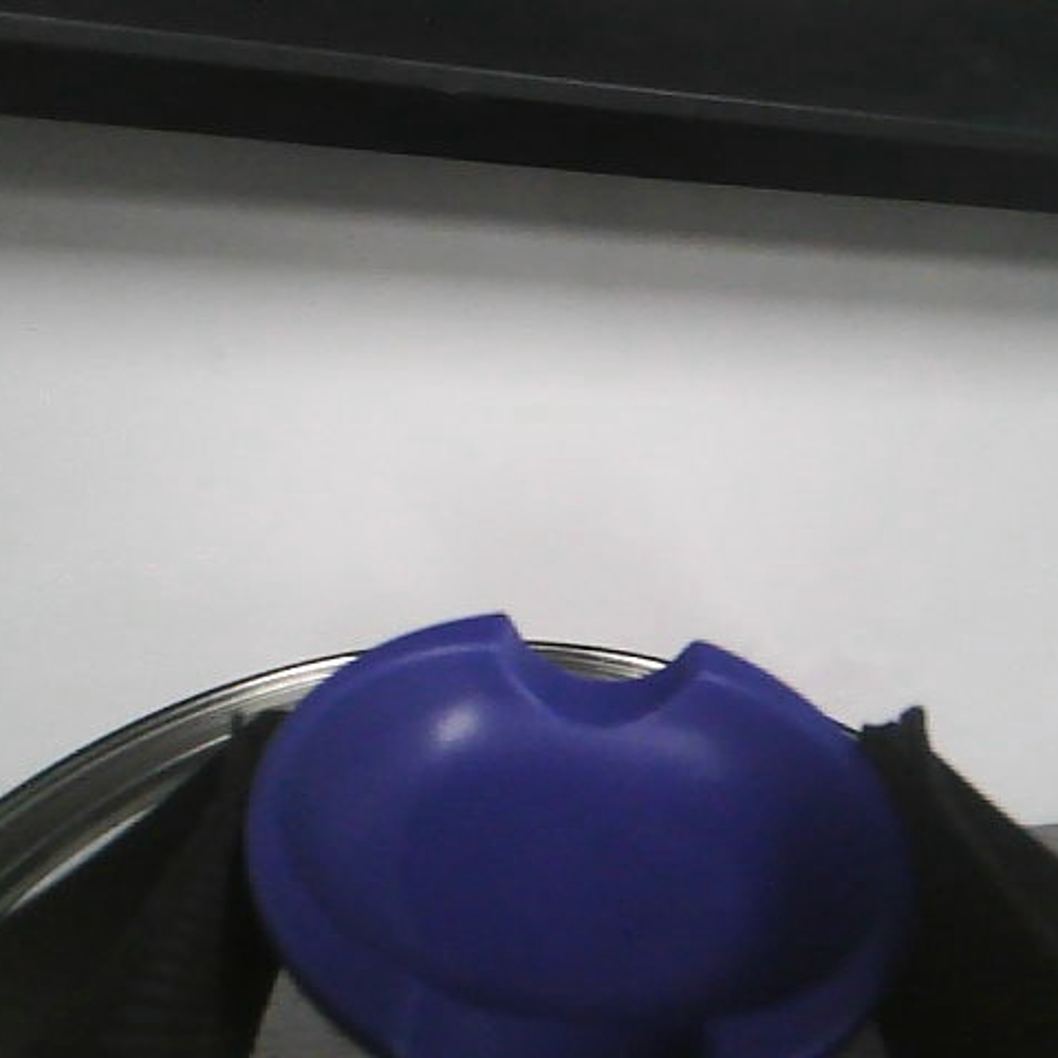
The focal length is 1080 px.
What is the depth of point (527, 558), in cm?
41.2
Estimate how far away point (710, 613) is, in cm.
44.4
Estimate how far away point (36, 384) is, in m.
0.339
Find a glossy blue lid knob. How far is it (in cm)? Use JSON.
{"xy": [563, 838], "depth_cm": 10.8}
